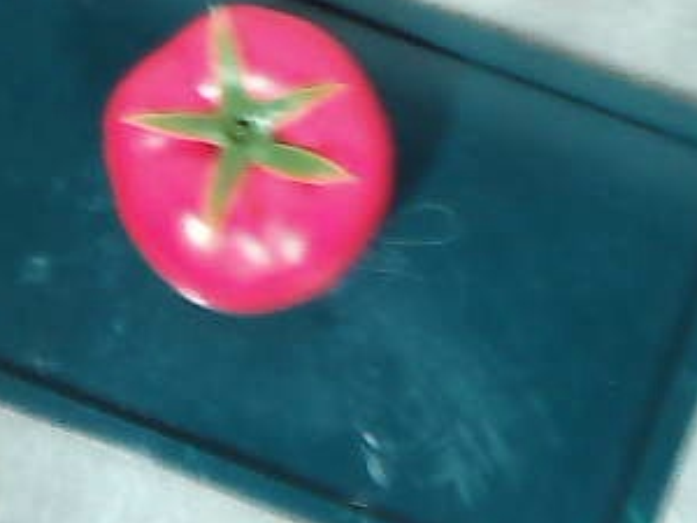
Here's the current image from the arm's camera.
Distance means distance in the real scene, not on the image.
Euclidean the spot at column 249, row 407–the spot at column 591, row 154	5 inches
additional distance the spot at column 268, row 354 beyond the spot at column 198, row 45	2 inches
the spot at column 66, row 228 range from camera	13 inches
camera-to-spot at column 15, row 75 distance	13 inches
camera range to the spot at column 691, row 180	13 inches
camera depth of the spot at column 591, row 154	13 inches
